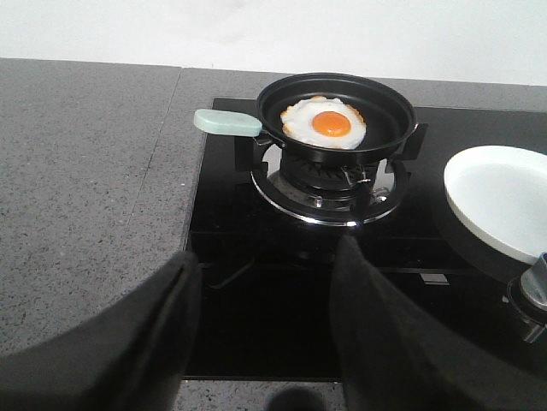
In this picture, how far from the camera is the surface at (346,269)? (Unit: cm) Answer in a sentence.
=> The camera is 11.5 centimetres from the surface at (346,269).
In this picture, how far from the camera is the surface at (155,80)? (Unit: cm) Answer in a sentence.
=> The camera is 65.2 centimetres from the surface at (155,80).
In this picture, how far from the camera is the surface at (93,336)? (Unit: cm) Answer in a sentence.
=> The camera is 7.5 centimetres from the surface at (93,336).
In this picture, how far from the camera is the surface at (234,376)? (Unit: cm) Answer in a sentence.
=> The camera is 30.5 centimetres from the surface at (234,376).
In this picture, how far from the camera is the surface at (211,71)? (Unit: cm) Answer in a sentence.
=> The camera is 68.5 centimetres from the surface at (211,71).
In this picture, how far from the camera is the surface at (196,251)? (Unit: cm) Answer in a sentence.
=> The camera is 39.2 centimetres from the surface at (196,251).
